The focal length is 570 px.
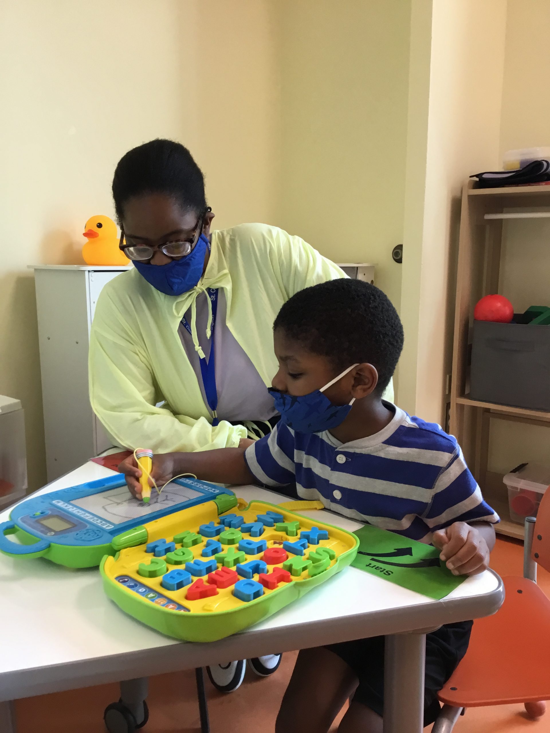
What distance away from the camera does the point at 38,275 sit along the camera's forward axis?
2.03m

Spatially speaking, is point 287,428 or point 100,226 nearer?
point 287,428

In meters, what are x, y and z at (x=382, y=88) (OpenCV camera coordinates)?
(0.51, -1.31, 2.71)

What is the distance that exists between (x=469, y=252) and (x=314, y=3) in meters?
1.57

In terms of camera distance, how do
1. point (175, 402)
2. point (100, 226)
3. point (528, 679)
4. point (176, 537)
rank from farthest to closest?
1. point (100, 226)
2. point (175, 402)
3. point (528, 679)
4. point (176, 537)

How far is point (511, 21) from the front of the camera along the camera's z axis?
98.1 inches

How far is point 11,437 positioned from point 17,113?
1112 mm

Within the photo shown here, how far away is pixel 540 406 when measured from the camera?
7.18 ft

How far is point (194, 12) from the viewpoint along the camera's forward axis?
2.54 meters

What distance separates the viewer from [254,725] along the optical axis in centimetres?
144

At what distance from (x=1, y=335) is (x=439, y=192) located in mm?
1715

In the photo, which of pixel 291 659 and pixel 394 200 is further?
pixel 394 200

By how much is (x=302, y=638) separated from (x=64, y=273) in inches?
64.2

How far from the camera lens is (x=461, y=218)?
232cm

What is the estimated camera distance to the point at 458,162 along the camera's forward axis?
7.66ft

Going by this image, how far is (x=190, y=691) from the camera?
61.6 inches

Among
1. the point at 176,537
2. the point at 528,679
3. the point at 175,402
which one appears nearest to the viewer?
the point at 176,537

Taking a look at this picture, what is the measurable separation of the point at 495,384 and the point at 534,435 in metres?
0.54

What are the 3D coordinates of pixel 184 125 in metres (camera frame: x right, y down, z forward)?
(-0.40, -1.08, 2.57)

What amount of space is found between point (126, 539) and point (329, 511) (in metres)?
0.35

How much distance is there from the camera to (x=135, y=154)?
127cm

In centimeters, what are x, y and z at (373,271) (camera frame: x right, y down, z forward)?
(49, -47, 283)

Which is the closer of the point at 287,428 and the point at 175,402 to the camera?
the point at 287,428
